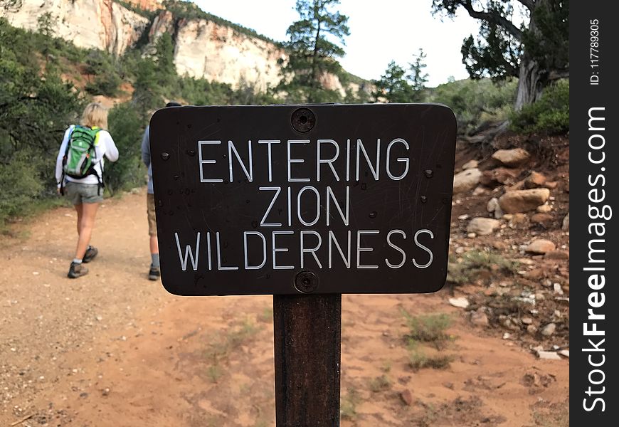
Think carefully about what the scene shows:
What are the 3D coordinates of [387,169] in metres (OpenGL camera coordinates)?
(0.19, 0.11, -1.05)

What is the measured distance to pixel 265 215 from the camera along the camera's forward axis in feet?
3.48

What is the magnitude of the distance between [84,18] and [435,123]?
55092mm

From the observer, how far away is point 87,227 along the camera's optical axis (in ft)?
13.6

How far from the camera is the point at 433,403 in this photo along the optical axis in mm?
2643

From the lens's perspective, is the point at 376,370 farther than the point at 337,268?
Yes

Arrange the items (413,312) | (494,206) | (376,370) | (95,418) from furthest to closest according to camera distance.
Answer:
(494,206) > (413,312) > (376,370) > (95,418)

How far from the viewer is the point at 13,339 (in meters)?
3.09

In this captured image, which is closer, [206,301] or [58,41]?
[206,301]

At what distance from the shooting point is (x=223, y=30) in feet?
197

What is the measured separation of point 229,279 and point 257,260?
0.09 metres

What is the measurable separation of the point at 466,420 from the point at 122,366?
2225mm

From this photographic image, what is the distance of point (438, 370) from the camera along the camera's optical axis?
3.02m

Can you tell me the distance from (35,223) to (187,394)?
4448mm

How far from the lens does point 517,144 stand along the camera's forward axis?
7.71 meters

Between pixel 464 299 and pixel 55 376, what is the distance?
137 inches

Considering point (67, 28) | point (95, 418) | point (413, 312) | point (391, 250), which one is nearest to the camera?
point (391, 250)

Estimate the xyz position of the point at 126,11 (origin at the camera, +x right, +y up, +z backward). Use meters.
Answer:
(-23.92, 26.34, -56.50)

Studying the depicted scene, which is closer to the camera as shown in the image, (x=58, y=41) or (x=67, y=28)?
(x=58, y=41)

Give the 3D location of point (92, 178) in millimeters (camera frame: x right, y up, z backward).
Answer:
(-2031, 329, -4043)

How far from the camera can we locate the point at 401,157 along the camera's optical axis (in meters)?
1.05

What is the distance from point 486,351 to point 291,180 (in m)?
2.84

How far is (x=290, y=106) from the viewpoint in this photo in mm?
1031
